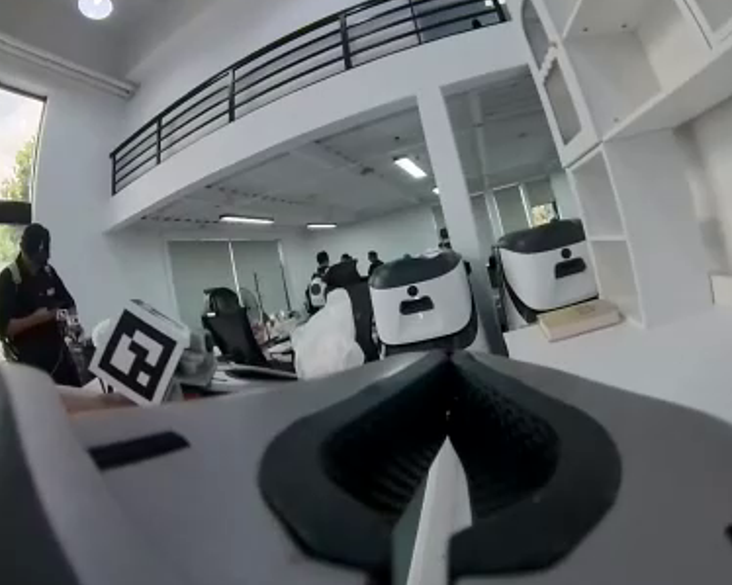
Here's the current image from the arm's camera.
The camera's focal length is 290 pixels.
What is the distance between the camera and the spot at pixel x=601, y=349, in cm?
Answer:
58.2 centimeters.
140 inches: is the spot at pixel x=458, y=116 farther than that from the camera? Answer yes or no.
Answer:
No.
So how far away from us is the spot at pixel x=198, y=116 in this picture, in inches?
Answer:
126.4 inches.
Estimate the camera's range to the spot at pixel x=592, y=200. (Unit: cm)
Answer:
72.2 centimeters.
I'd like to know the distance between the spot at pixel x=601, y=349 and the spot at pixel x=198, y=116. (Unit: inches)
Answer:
172.7 inches.
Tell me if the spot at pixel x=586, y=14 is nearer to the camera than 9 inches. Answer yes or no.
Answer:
No.
